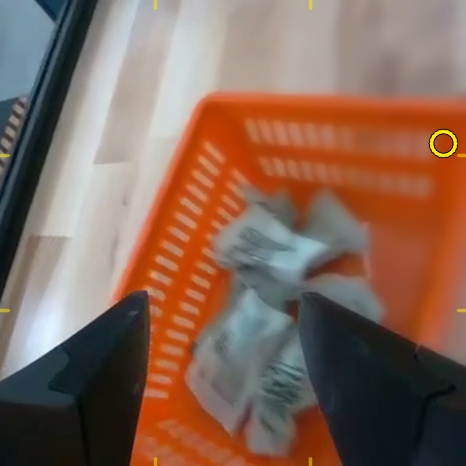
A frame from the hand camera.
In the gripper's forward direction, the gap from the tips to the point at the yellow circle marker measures 1.9 in.
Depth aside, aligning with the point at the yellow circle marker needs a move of 3.0 in to the right and 1.5 in up.
